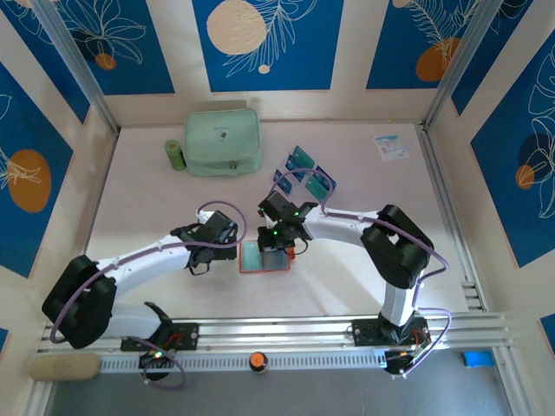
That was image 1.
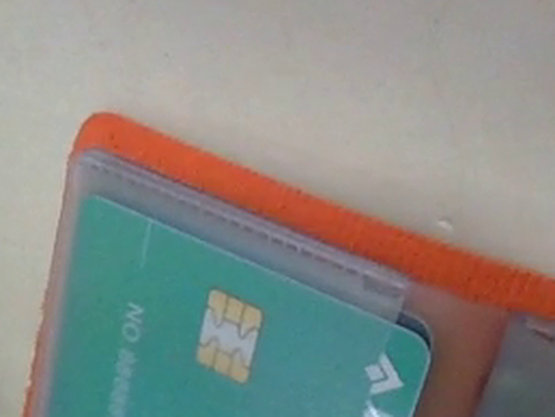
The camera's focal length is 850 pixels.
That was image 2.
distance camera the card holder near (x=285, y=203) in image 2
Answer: about 11 cm
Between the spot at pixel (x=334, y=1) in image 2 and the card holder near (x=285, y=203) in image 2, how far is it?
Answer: about 3 cm
